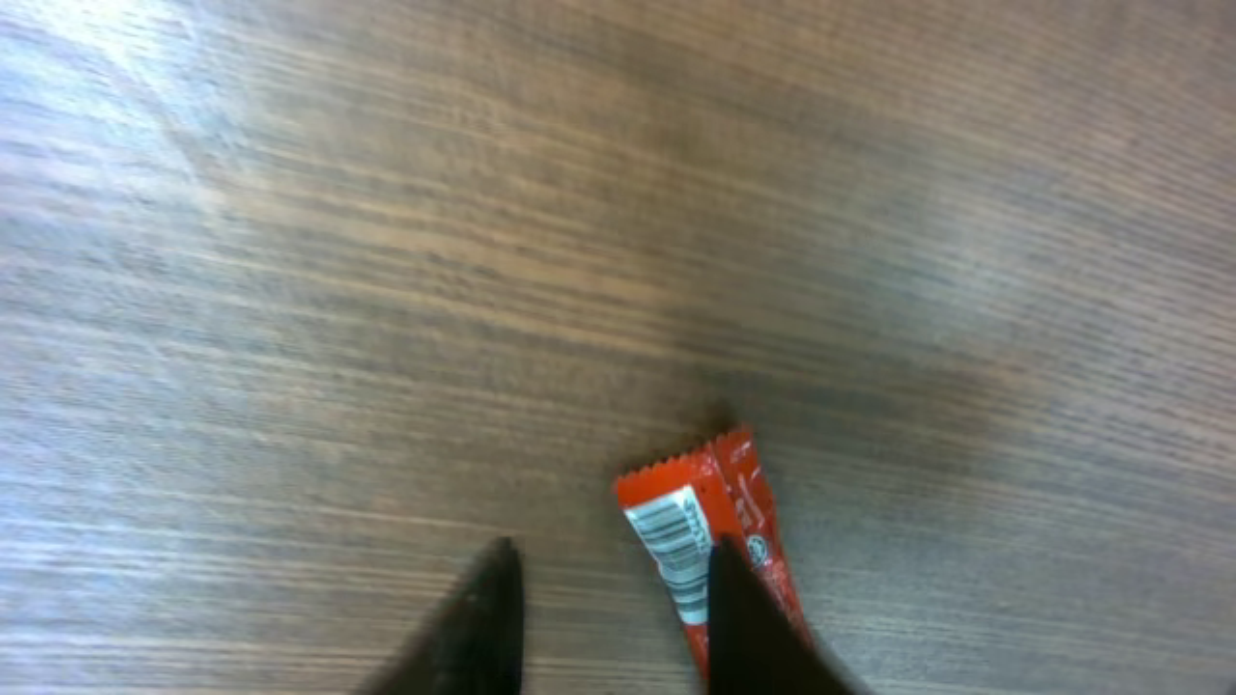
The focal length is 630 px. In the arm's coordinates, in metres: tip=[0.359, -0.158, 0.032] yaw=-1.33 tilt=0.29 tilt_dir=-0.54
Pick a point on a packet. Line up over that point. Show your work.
Packet: pixel (698, 499)
Going straight down, the gripper lands at: (572, 451)
Offset right in the image ≈ 0.026 m
Offset up in the image ≈ -0.010 m
Image right, in the arm's axes = (cos(yaw), sin(yaw)) = (cos(-1.33), sin(-1.33)) = (0.238, -0.971)
Image up, in the arm's axes = (-sin(yaw), cos(yaw)) = (0.971, 0.238)
Move = offset right × image right + offset up × image up = 0.026 × (0.238, -0.971) + (-0.010) × (0.971, 0.238) = (-0.004, -0.028) m
Goal = tip + move = (0.359, -0.158) + (-0.004, -0.028) = (0.355, -0.186) m
Length of the move = √((-0.004)² + (-0.028)²) = 0.028 m
Already lined up (within 0.02 m)? 0.028 ≥ 0.02, so no
